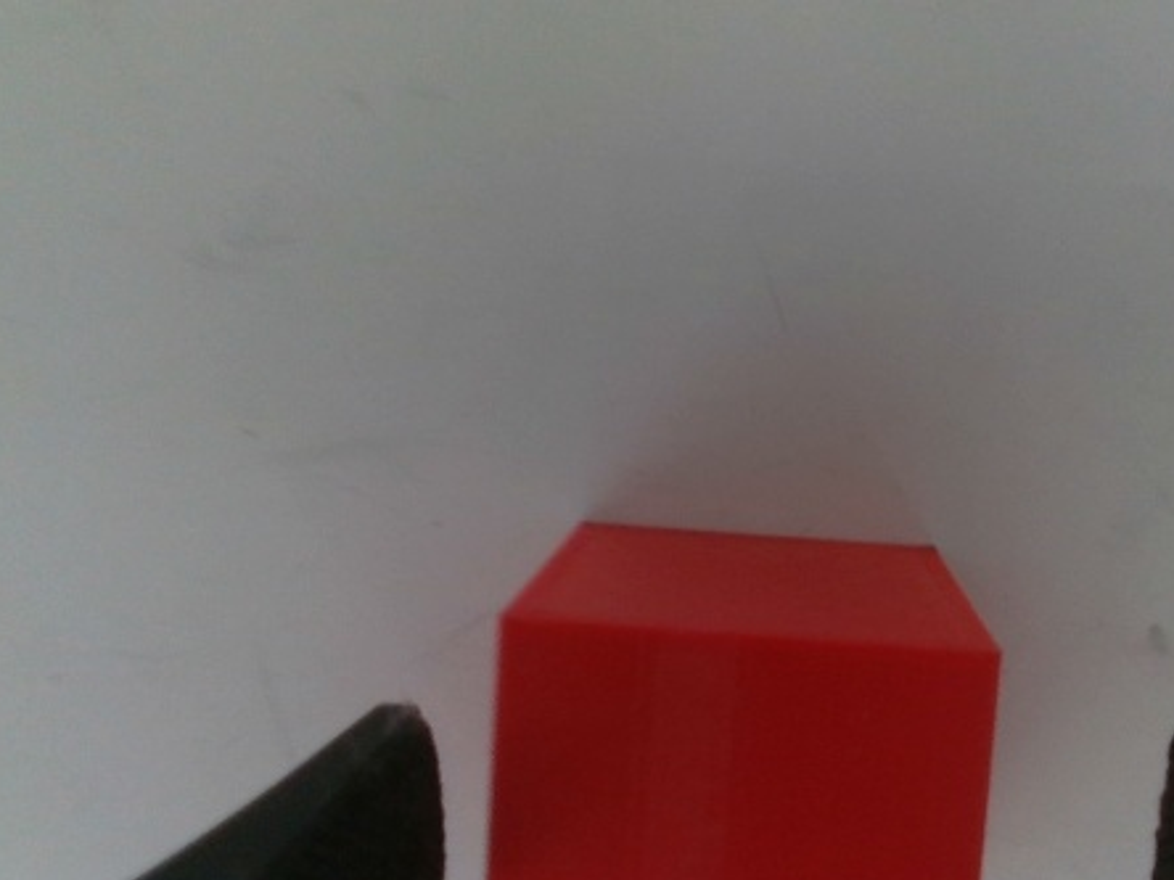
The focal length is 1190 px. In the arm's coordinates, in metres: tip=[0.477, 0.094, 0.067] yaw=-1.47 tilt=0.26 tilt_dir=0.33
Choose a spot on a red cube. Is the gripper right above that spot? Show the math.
Red cube: at (741, 741)
Where the gripper would land: (802, 794)
Error right in the image ~ -0.005 m
Error up in the image ~ 0.006 m
Image right, in the arm's axes = (cos(yaw), sin(yaw)) = (cos(-1.47), sin(-1.47)) = (0.101, -0.995)
Image up, in the arm's axes = (-sin(yaw), cos(yaw)) = (0.995, 0.101)
Move = error right * image right + error up * image up = -0.005 * (0.101, -0.995) + 0.006 * (0.995, 0.101) = (0.005, 0.006) m
Goal = tip + move = (0.477, 0.094) + (0.005, 0.006) = (0.482, 0.100) m
Distance to move = sqrt(0.005**2 + 0.006**2) = 0.008 m
Lined up (within 0.02 m)? 0.008 < 0.02, so yes
